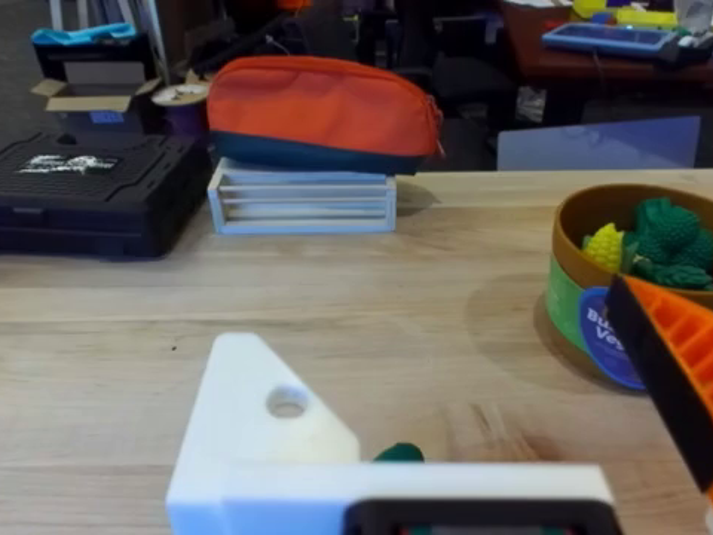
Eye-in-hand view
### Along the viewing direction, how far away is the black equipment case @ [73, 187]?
around 19.9 in

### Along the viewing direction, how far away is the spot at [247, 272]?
around 19.8 in

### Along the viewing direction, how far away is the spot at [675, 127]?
around 62.3 in

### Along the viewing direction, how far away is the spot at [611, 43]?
around 55.2 in

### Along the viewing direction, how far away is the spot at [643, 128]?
around 62.1 in

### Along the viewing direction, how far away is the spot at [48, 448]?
around 13.8 in

